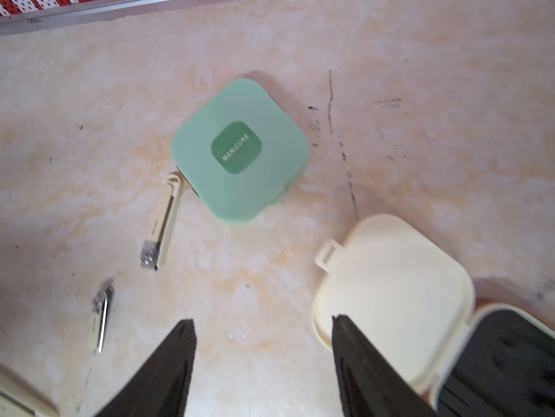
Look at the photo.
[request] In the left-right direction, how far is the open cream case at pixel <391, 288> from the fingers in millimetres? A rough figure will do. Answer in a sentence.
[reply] Laterally, the open cream case at pixel <391, 288> lies away from the gripper tips by 117 mm to the right.
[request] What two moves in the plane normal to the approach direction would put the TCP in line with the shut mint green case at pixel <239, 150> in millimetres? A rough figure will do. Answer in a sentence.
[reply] In the wrist camera view, aligning the jaws with the shut mint green case at pixel <239, 150> takes a move of 20 mm to the left and 33 mm up.
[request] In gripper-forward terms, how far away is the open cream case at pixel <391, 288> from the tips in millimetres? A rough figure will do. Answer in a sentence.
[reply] The approach-axis offset between the TCP and the open cream case at pixel <391, 288> is 95 mm.
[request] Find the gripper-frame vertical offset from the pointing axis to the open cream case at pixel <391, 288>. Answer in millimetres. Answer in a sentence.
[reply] The gripper's vertical error to the open cream case at pixel <391, 288>, expressed in its own frame, is 67 mm down.
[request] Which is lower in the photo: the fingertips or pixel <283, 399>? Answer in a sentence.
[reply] In the photo, pixel <283, 399> appears lower than the fingertips.
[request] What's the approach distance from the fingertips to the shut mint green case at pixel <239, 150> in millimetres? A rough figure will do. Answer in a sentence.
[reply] Along where the gripper points, the separation between its tips and the shut mint green case at pixel <239, 150> is 157 mm.
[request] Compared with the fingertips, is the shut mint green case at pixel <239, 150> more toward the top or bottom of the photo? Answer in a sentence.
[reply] The shut mint green case at pixel <239, 150> is nearer the top of the photo than the fingertips.
